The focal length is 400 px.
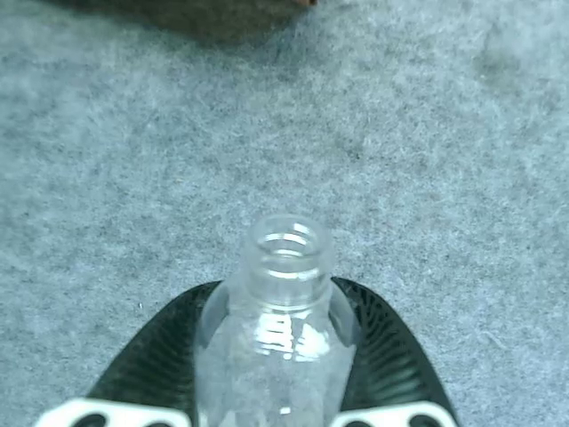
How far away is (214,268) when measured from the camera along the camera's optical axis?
0.17m

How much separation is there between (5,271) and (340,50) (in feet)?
0.54

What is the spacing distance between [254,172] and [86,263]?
0.266 ft

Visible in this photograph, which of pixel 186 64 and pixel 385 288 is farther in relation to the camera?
pixel 385 288

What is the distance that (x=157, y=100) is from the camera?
0.16 meters

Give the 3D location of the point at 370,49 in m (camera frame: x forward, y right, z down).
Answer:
(0.157, 0.030, -0.064)

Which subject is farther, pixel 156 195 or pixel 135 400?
pixel 156 195

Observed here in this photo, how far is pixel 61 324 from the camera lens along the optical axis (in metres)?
0.17

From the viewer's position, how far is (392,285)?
0.592 ft

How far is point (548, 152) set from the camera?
171 millimetres

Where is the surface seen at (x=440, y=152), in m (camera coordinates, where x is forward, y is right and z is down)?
(0.168, 0.061, -0.026)

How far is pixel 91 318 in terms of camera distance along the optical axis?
0.17 meters

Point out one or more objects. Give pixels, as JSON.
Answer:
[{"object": "clear bottle", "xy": [280, 294]}]

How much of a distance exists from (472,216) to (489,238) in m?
0.01

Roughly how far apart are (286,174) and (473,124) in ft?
0.26

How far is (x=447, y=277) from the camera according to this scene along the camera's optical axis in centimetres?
18.1

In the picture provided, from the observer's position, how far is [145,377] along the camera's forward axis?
8.1cm

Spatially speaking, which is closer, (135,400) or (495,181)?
(135,400)
